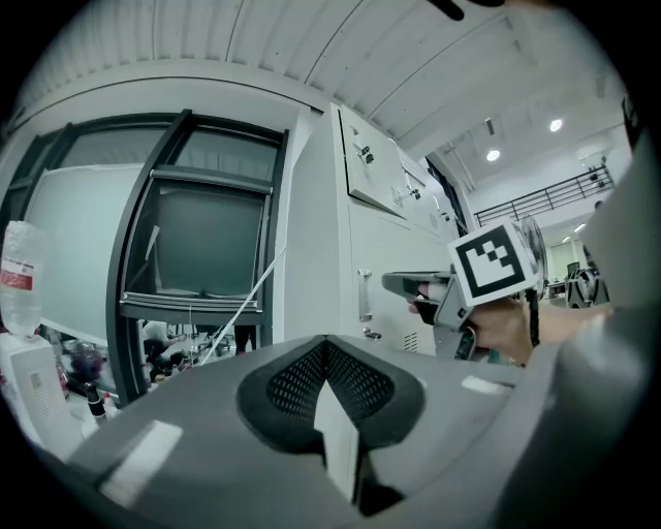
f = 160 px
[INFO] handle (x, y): (365,293)
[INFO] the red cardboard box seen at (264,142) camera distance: no red cardboard box in this image
